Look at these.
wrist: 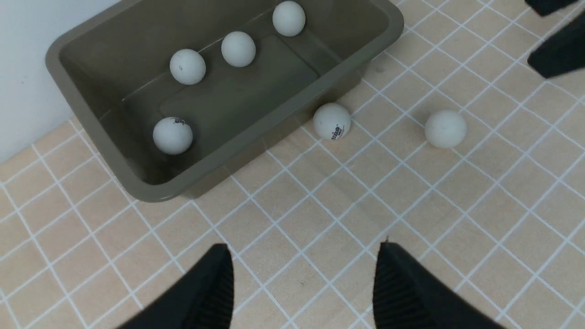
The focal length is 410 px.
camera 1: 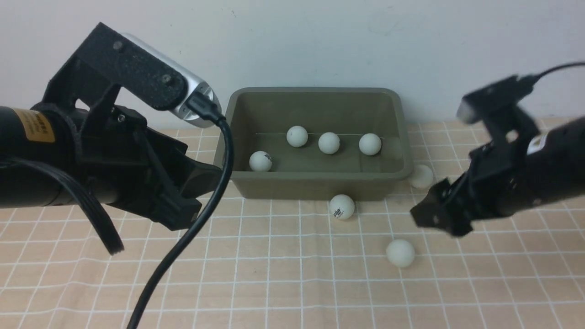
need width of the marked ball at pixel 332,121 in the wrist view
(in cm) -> 4.0
